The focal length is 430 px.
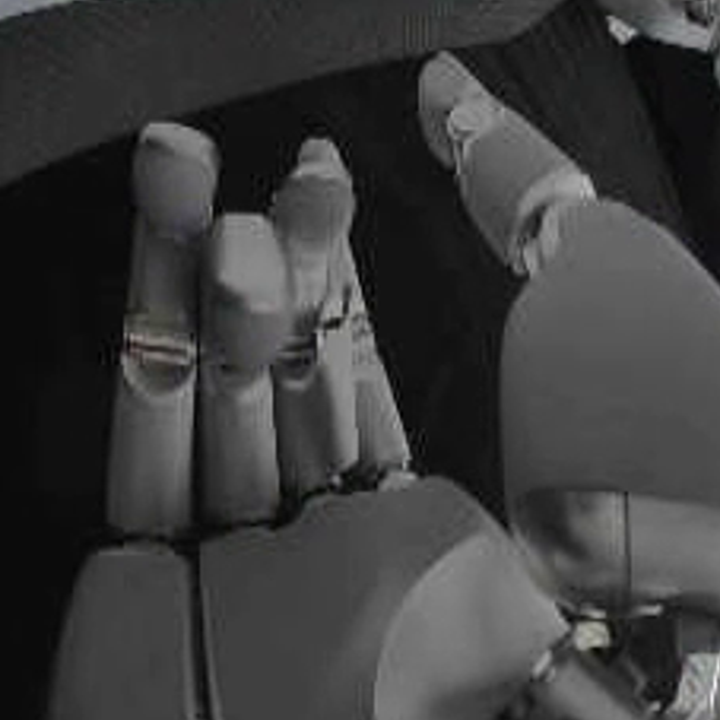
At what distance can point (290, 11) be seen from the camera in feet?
0.862

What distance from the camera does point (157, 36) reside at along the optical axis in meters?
0.211

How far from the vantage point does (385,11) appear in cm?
34.5

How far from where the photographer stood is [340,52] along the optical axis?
0.380 m

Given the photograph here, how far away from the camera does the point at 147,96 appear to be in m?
0.258

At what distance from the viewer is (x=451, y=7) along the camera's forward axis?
1.363 feet

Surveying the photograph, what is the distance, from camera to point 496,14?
1.704 feet

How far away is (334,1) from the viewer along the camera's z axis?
28.3 cm

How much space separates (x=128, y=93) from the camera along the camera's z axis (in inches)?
9.55
